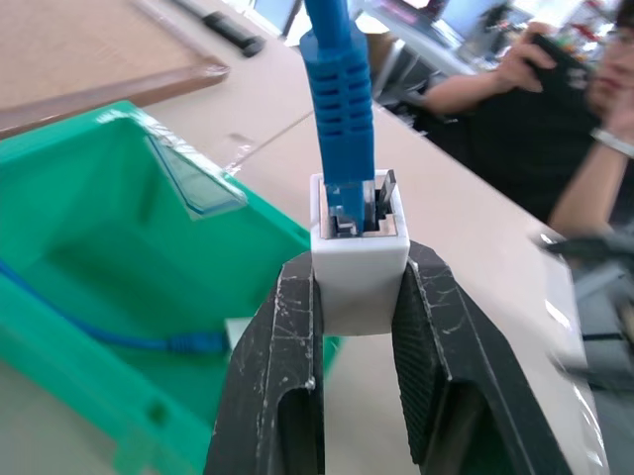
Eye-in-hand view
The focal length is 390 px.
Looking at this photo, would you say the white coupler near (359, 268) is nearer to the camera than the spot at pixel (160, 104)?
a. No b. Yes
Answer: b. Yes
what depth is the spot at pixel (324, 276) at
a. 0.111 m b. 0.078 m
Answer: b. 0.078 m
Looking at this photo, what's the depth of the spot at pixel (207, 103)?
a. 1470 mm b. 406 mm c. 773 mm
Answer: b. 406 mm
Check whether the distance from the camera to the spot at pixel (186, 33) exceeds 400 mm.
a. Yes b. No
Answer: a. Yes
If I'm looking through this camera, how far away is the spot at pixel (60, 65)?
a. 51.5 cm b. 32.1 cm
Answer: b. 32.1 cm
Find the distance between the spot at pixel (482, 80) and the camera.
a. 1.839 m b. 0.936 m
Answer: b. 0.936 m
